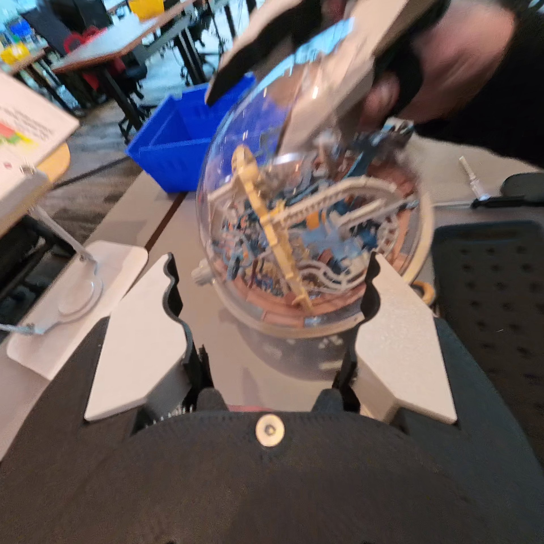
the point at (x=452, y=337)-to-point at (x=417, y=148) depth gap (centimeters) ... 31
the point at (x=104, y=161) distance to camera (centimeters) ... 246
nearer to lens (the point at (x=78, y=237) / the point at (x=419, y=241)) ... point at (x=419, y=241)
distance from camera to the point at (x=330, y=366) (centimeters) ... 25
